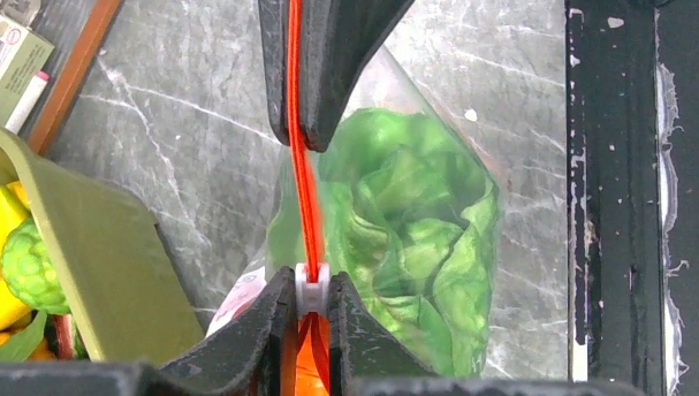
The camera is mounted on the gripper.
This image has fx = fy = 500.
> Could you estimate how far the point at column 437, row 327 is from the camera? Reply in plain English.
The estimated depth of the point at column 437, row 327 from the camera is 0.165 metres.
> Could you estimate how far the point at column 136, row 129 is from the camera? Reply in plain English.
The estimated depth of the point at column 136, row 129 from the camera is 0.494 metres.
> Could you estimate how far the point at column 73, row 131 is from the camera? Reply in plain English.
The estimated depth of the point at column 73, row 131 from the camera is 0.513 metres.
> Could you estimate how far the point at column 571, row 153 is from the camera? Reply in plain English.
The estimated depth of the point at column 571, row 153 from the camera is 0.391 metres.
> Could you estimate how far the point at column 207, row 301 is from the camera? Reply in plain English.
The estimated depth of the point at column 207, row 301 from the camera is 0.441 metres.
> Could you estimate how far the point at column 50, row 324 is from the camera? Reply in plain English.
The estimated depth of the point at column 50, row 324 from the camera is 0.390 metres.
